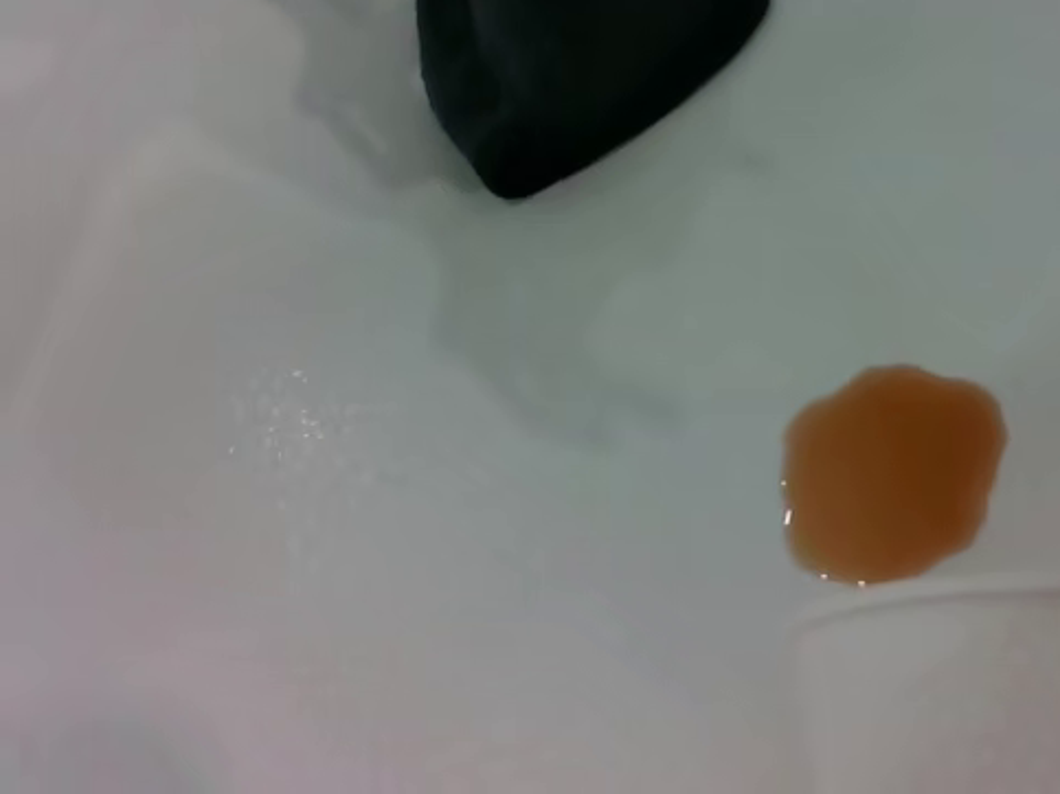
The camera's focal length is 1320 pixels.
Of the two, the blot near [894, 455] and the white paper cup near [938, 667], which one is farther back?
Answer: The blot
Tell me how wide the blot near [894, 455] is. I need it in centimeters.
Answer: About 4.5 centimeters
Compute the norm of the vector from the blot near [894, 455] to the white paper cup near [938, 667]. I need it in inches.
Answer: About 2.7 inches
